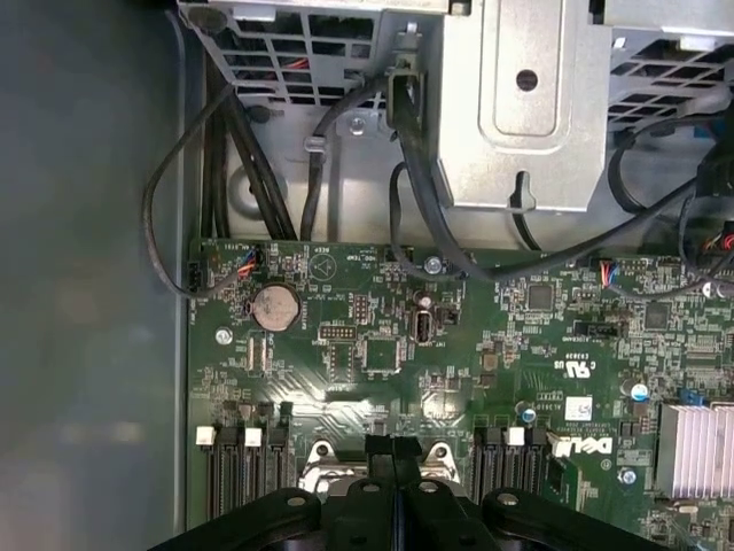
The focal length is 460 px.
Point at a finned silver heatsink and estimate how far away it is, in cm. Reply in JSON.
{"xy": [693, 450], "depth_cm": 21.4}
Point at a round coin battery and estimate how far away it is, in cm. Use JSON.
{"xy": [274, 308], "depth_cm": 20.4}
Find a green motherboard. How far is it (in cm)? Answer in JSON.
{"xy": [379, 344], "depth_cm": 21.3}
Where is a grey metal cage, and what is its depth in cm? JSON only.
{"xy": [516, 116], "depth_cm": 12.7}
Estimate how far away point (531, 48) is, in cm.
12.7
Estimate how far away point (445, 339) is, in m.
0.215
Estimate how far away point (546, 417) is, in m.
0.219
